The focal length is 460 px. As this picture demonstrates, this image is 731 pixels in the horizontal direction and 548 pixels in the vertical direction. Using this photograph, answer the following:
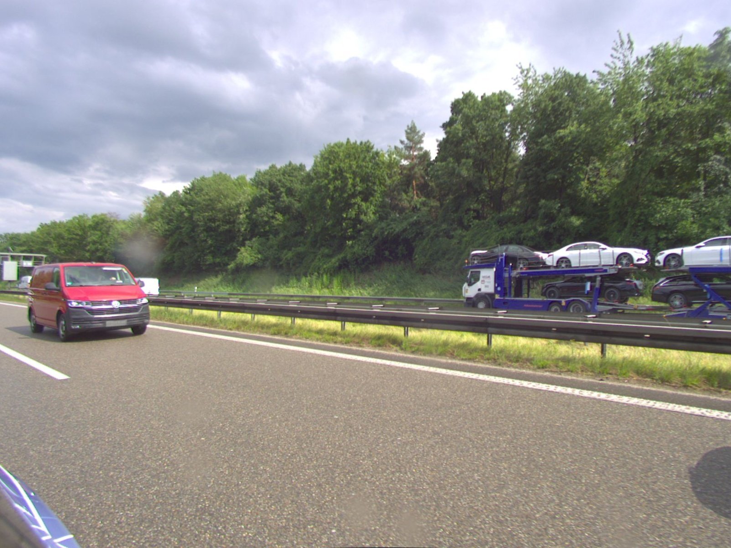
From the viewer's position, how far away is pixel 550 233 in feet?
119

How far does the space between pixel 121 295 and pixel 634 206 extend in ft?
102

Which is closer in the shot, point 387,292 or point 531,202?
point 531,202

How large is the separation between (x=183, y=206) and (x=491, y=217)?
176ft

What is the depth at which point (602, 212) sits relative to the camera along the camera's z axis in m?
35.2

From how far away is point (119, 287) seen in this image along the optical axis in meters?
13.4

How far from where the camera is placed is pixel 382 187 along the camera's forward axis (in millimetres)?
51256

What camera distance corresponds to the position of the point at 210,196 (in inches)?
2633

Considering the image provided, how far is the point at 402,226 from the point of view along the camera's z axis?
44988 millimetres

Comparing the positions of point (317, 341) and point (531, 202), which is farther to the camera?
point (531, 202)

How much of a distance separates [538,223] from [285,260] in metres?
31.2

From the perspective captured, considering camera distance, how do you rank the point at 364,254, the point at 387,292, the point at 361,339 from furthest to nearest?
the point at 364,254 → the point at 387,292 → the point at 361,339

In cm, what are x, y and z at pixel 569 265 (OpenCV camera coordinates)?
(1051, -44, 2303)

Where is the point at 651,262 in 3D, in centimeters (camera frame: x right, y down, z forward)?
(1334, -51, 2067)

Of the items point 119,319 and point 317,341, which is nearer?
point 317,341

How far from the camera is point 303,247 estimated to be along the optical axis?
56.6 meters

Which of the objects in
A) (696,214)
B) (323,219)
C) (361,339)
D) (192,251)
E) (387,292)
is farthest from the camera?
(192,251)

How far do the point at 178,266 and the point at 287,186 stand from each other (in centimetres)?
2373

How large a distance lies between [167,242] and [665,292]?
7601 centimetres

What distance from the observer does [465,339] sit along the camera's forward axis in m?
8.97

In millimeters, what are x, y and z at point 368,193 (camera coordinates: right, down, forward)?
(414, -9155, 53188)

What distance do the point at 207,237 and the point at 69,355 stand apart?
63.9m

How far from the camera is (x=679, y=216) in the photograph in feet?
93.2
